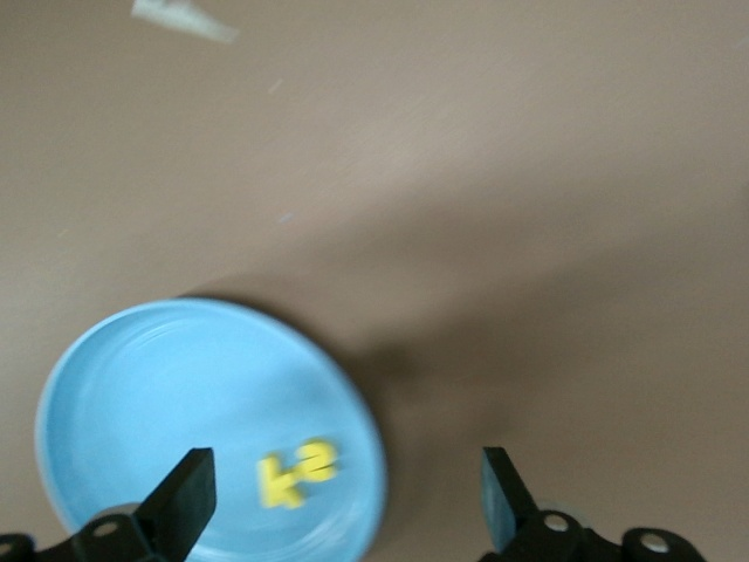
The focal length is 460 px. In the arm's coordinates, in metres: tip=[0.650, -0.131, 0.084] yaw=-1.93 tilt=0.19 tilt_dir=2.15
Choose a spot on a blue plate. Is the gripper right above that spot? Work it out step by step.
Blue plate: pixel (177, 397)
Going straight down, the gripper lands at: (377, 359)
Offset right in the image ≈ -0.118 m
Offset up in the image ≈ -0.025 m
Image right, in the arm's axes = (cos(yaw), sin(yaw)) = (cos(-1.93), sin(-1.93)) = (-0.352, -0.936)
Image up, in the arm's axes = (-sin(yaw), cos(yaw)) = (0.936, -0.352)
Move = offset right * image right + offset up * image up = -0.118 * (-0.352, -0.936) + (-0.025) * (0.936, -0.352) = (0.018, 0.119) m
Goal = tip + move = (0.650, -0.131) + (0.018, 0.119) = (0.668, -0.012) m
Distance to move = sqrt(0.018^2 + 0.119^2) = 0.120 m
Lined up (within 0.02 m)? 0.120 >= 0.02, so no
